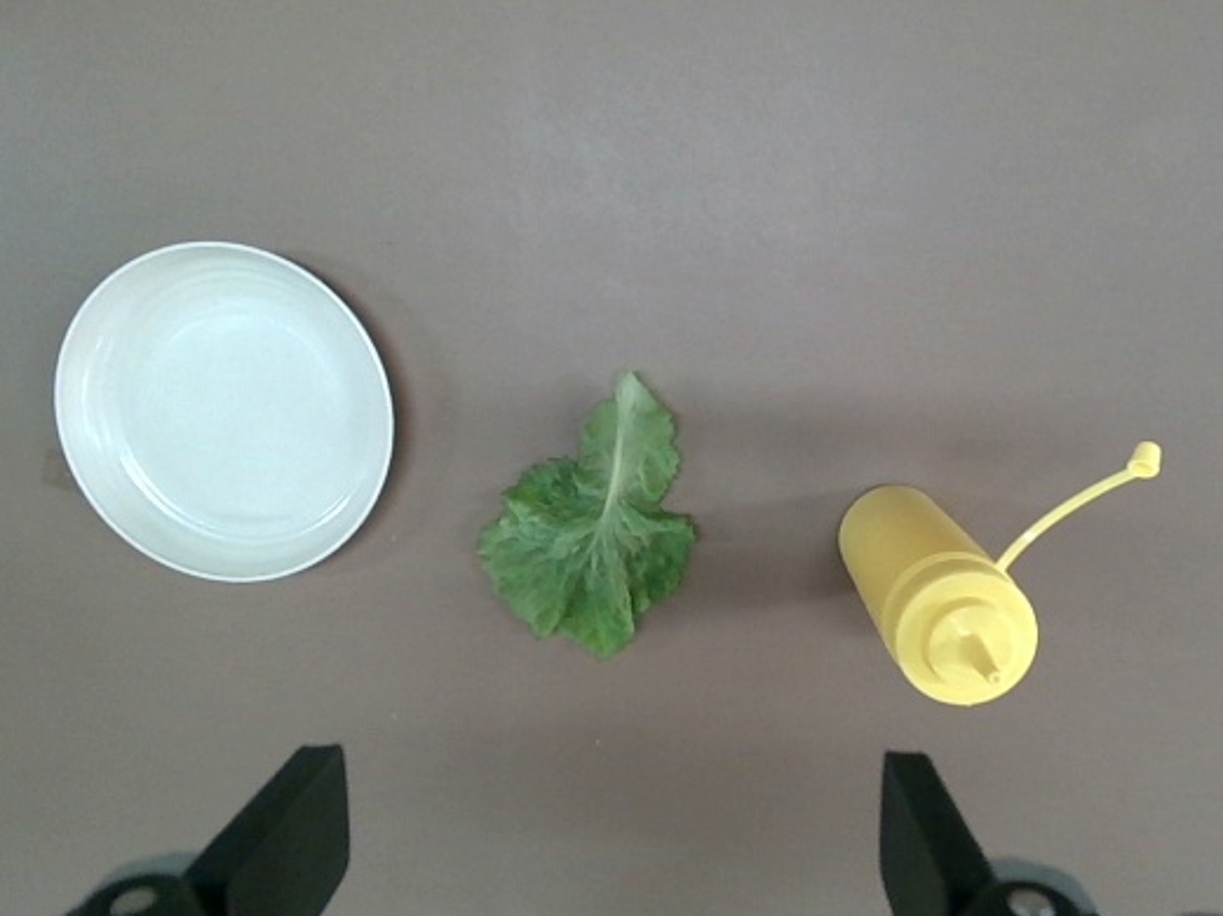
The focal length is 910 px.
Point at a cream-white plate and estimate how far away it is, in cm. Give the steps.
Location: (221, 398)
Endpoints: (99, 285), (349, 536)
Size in pixels = √((349 - 99)² + (536 - 285)²) = 354 px
Physical size ≈ 20.2 cm
Depth = focal length · physical size / size in pixels = 910 · 20.2 / 354 = 51.9 cm
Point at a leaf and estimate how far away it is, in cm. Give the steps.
Location: (580, 550)
Endpoints: (518, 613), (679, 456)
Size in pixels = √((679 - 518)² + (613 - 456)²) = 225 px
Physical size ≈ 13.8 cm
Depth = focal length · physical size / size in pixels = 910 · 13.8 / 225 = 55.8 cm
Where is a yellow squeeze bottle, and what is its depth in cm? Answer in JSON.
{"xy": [956, 625], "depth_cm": 38.1}
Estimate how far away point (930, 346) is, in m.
0.530
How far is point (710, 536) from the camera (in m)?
0.555
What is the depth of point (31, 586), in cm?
57.0
